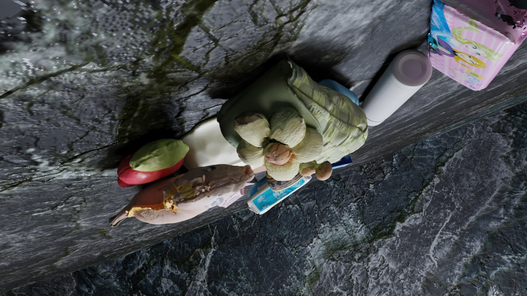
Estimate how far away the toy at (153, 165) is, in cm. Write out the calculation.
Edges: (117, 174), (189, 148)
Physical span: about 10.2 cm
Apparent span = sqrt((189 - 117)^2 + (174 - 148)^2) = 77 px
Focal length: about 380 px
Depth = focal length * physical span / apparent span = 380 * 10.2 / 77 = 50.3 cm
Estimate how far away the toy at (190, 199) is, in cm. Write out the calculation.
Edges: (109, 220), (254, 173)
Physical span: about 18.9 cm
Apparent span = sqrt((254 - 109)^2 + (220 - 173)^2) = 152 px
Depth = focal length * physical span / apparent span = 380 * 18.9 / 152 = 47.2 cm
